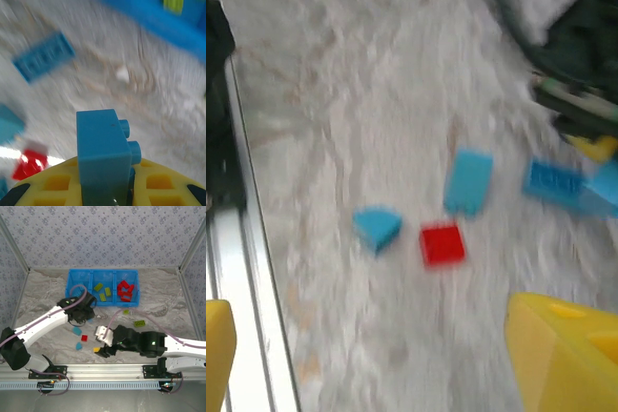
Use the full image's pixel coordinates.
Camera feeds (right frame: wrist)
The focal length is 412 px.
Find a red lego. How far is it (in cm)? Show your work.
Location: (442, 244)
Opposite edges: (421, 249), (463, 241)
Size in the image = √((463 - 421)² + (249 - 241)²) = 43 px
Actual size ≈ 3.7 cm
Distance = focal length · actual size / size in the image = 412 · 3.7 / 43 = 35.5 cm
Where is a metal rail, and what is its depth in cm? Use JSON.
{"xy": [218, 256], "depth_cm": 34.9}
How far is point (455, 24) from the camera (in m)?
0.519
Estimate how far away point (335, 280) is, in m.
0.343
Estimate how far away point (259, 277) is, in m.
0.340
